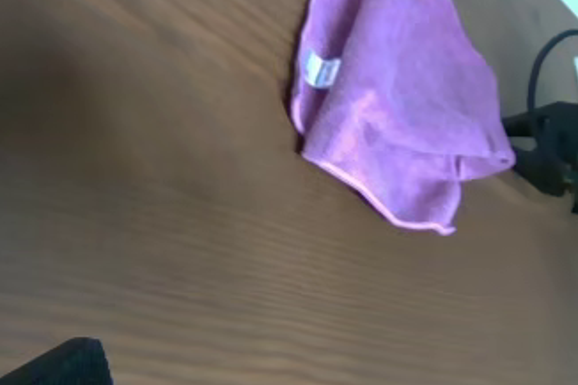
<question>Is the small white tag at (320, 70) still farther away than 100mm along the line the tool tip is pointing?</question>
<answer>yes</answer>
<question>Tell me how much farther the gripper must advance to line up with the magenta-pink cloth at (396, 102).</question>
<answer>27.3cm</answer>
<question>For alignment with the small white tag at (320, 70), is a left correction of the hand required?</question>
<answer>yes</answer>
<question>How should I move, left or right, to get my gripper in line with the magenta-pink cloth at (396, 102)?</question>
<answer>right</answer>
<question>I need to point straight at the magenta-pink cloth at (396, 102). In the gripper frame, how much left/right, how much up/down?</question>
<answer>2.1cm to the right; 5.6cm down</answer>
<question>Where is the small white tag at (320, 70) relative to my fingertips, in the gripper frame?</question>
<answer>2.7cm to the left; 3.7cm down; 28.1cm forward</answer>
